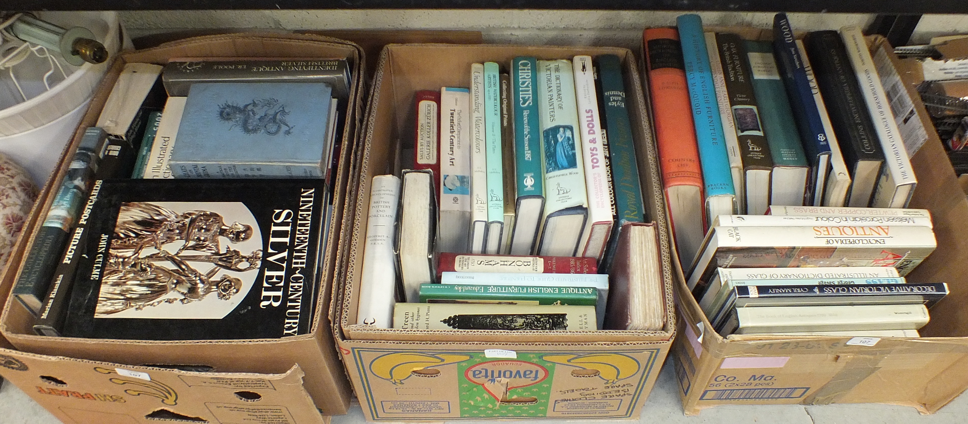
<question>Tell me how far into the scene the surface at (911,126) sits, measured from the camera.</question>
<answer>The surface at (911,126) sits about 90 cm away.</answer>
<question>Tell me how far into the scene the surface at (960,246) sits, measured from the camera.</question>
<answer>The surface at (960,246) sits about 81 cm away.</answer>
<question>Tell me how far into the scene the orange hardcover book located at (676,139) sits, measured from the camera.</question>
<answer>The orange hardcover book located at (676,139) sits about 86 cm away.</answer>
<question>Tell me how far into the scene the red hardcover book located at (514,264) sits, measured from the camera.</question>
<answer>The red hardcover book located at (514,264) sits about 82 cm away.</answer>
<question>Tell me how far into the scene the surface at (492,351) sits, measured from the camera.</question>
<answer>The surface at (492,351) sits about 74 cm away.</answer>
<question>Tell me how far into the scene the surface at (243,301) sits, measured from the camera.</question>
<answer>The surface at (243,301) sits about 75 cm away.</answer>
